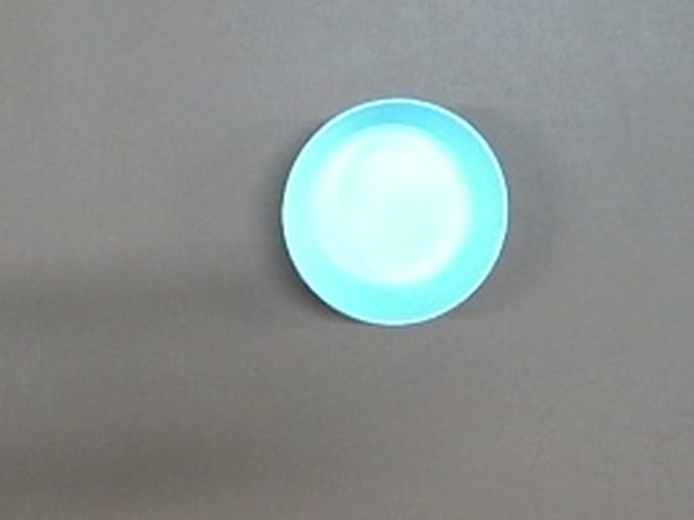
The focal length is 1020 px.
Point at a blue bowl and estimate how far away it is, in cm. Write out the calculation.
Location: (393, 214)
Edges: (282, 212), (506, 212)
Size in the image = 506 - 282 = 224 px
Actual size ≈ 12.4 cm
Distance from the camera = focal length * actual size / size in the image = 1020 * 12.4 / 224 = 56.5 cm
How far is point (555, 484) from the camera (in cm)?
62.2
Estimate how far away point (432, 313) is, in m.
0.575
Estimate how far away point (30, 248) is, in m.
0.604
